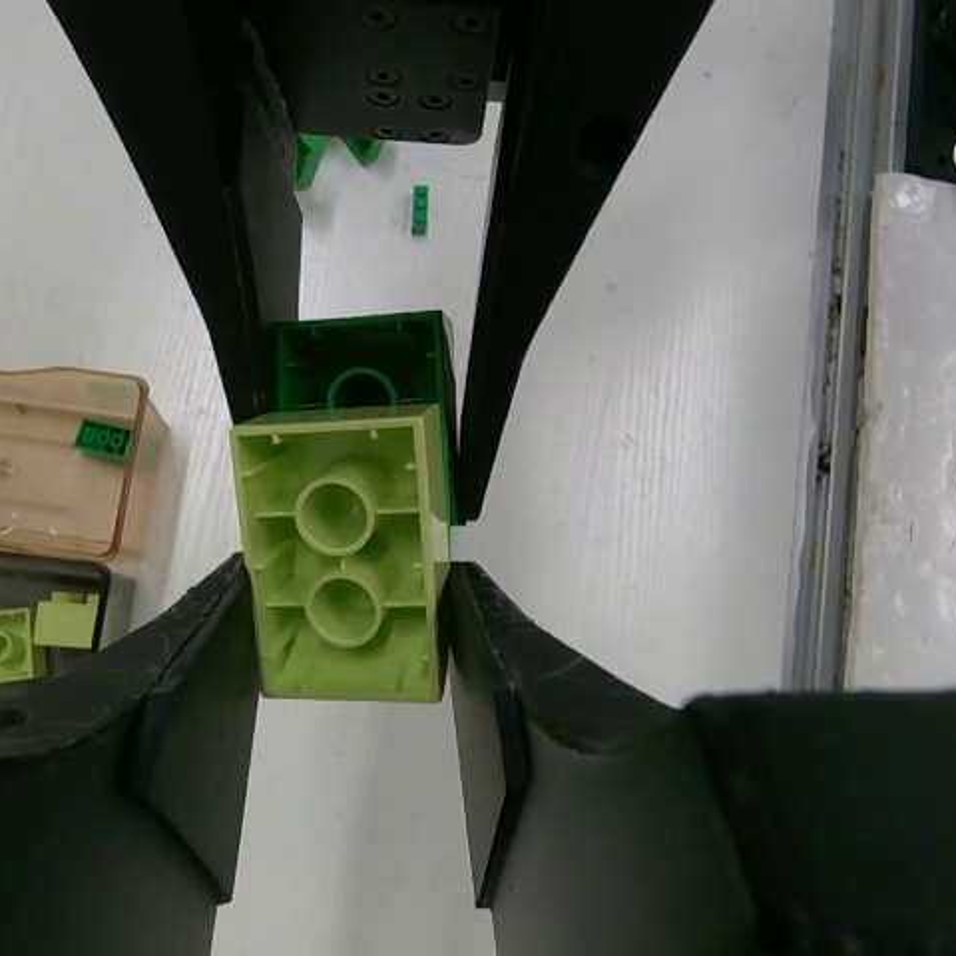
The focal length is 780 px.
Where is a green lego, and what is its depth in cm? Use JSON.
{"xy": [341, 488], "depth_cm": 13.0}
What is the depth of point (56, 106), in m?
0.418
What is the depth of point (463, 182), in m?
0.429
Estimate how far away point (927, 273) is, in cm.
44.0
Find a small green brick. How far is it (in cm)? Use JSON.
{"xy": [102, 439], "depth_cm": 37.9}
